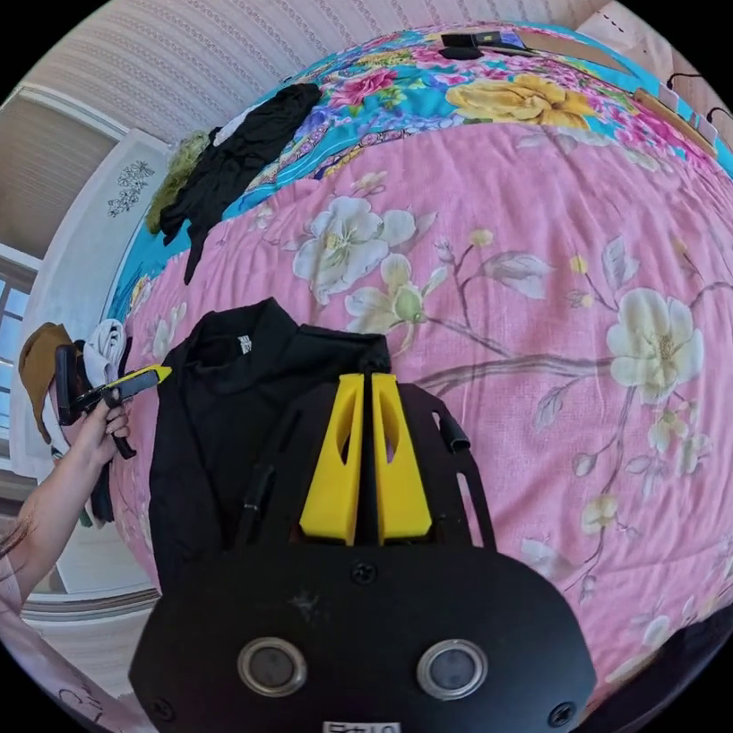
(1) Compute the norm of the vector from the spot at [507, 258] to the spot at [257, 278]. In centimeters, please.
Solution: I'd say 22.4 cm.
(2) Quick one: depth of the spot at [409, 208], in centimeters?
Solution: Depth: 17.4 cm.
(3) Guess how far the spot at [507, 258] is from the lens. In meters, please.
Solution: That's 0.138 m.
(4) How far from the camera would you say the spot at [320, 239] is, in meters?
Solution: Close to 0.203 m.
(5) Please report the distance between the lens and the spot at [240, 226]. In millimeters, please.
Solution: About 303 mm from the camera.
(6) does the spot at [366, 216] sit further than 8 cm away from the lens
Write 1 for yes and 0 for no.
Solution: 1
